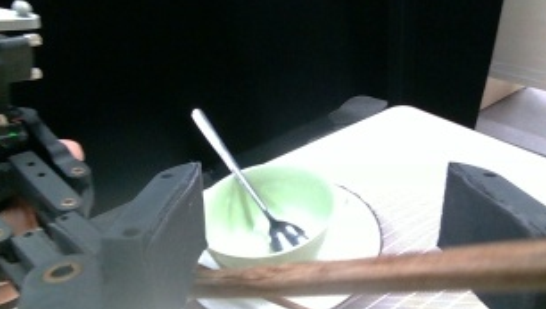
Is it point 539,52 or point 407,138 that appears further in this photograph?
point 539,52

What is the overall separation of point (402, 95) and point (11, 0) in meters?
1.336

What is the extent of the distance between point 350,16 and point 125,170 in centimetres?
107.1

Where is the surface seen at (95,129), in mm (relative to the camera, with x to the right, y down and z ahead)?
(-544, -76, 1216)

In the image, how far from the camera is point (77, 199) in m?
0.162

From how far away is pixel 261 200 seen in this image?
1.197 feet

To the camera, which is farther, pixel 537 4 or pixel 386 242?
pixel 537 4

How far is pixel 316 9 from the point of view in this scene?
1.506m

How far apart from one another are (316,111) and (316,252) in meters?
1.450

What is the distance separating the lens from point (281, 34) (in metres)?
1.458

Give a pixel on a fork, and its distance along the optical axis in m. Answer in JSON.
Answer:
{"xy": [286, 234], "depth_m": 0.339}

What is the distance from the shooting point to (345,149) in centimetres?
52.2

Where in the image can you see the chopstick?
(411, 267)

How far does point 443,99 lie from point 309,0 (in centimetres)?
63.1

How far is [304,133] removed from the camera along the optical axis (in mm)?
1711

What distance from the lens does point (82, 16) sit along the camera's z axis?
3.524 ft

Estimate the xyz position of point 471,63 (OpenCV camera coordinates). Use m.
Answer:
(0.679, -0.310, 1.293)

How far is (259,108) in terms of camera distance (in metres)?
1.533

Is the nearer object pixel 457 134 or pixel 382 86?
pixel 457 134
